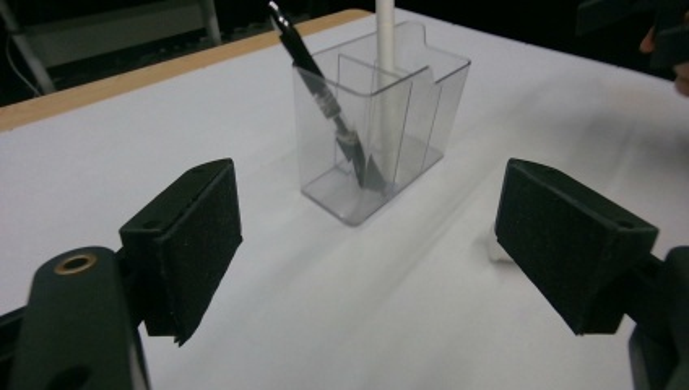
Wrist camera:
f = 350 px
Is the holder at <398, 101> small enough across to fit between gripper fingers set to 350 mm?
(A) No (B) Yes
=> B
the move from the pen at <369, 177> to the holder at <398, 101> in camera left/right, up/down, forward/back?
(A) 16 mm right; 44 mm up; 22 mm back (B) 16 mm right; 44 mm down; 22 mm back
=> A
